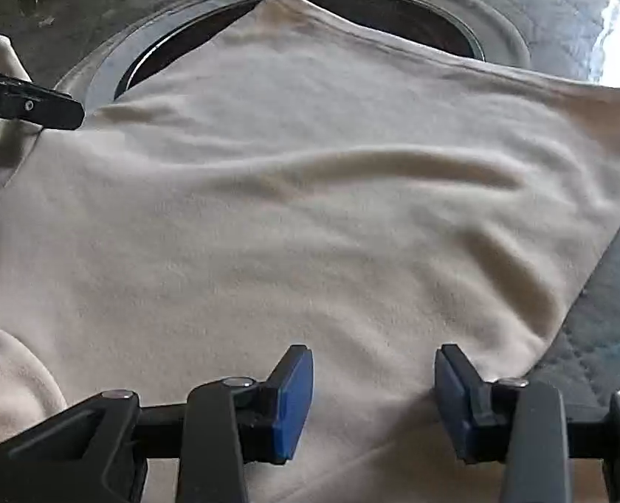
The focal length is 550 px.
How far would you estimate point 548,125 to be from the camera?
0.255m

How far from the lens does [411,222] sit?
22.2 cm

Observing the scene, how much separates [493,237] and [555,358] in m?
0.055

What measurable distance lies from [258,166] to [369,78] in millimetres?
97

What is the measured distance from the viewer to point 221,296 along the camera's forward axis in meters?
0.208

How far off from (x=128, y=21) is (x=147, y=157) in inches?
8.47

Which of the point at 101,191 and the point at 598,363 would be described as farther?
the point at 101,191

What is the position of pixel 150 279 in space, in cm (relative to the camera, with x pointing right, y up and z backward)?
(-6.5, -1.2, -21.7)

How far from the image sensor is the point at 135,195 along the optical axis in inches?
10.06

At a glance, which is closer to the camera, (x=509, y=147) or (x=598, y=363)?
(x=598, y=363)

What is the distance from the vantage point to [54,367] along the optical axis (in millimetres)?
185

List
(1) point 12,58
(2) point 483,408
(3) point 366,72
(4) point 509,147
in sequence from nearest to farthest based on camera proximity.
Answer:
1. (2) point 483,408
2. (4) point 509,147
3. (3) point 366,72
4. (1) point 12,58

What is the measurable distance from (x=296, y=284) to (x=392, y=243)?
4.1 centimetres

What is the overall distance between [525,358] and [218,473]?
135 millimetres

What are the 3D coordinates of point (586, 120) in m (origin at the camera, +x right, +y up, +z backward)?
(0.142, 0.067, -0.253)

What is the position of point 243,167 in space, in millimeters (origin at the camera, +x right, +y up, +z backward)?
(-32, 40, -262)

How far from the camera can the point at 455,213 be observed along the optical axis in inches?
8.71

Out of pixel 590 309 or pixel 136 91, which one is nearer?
pixel 590 309

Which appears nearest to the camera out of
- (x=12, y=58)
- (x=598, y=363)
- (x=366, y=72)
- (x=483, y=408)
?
(x=483, y=408)

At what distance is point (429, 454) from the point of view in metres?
0.155

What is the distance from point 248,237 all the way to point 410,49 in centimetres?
17.8

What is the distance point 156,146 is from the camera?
28.2 centimetres

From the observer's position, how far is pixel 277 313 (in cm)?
20.0
